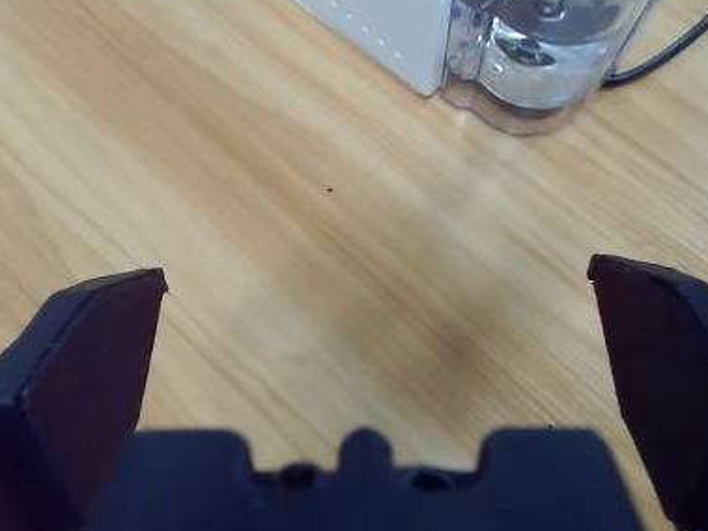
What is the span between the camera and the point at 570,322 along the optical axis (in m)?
0.267

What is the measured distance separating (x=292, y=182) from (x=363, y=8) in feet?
0.308

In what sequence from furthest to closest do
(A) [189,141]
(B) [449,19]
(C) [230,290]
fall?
(A) [189,141] → (C) [230,290] → (B) [449,19]

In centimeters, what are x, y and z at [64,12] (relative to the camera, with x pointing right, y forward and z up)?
(-17.4, 34.4, 15.2)

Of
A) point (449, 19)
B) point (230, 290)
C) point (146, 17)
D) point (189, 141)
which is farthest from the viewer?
point (146, 17)

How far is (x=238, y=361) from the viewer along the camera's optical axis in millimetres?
270

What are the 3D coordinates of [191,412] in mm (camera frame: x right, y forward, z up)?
(-78, 264, -71)

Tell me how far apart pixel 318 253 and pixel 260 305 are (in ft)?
0.130

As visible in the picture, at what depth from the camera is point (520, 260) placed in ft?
0.914

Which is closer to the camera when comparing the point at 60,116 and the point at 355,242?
the point at 355,242

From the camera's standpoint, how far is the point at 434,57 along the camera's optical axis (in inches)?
10.95

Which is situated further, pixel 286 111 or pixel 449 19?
pixel 286 111

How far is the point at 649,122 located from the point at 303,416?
23.7 cm

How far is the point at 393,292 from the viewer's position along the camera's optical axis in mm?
277

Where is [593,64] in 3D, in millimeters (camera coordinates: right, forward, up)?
(108, 254, 90)

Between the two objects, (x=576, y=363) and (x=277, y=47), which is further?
(x=277, y=47)

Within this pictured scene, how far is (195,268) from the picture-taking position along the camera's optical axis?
0.942 feet

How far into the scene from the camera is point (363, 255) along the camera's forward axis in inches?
11.19

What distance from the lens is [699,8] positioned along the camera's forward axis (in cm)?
31.9

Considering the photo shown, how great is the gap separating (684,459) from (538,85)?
8.53 inches

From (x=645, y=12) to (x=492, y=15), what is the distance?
0.071 metres

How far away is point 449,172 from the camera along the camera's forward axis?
0.971 feet

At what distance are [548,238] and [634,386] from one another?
0.622 feet
